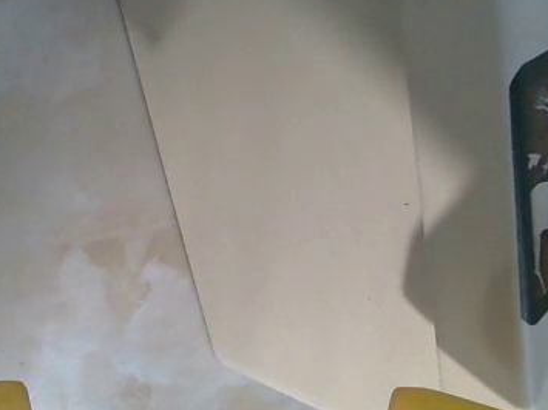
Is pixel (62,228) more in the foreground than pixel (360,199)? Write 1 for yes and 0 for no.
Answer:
0
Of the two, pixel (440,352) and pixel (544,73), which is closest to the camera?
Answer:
pixel (544,73)
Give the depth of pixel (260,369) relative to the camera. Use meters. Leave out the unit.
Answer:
0.153
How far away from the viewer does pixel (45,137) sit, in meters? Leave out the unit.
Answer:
0.121
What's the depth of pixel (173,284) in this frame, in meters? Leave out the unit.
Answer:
0.151
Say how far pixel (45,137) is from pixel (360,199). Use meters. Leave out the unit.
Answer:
0.065
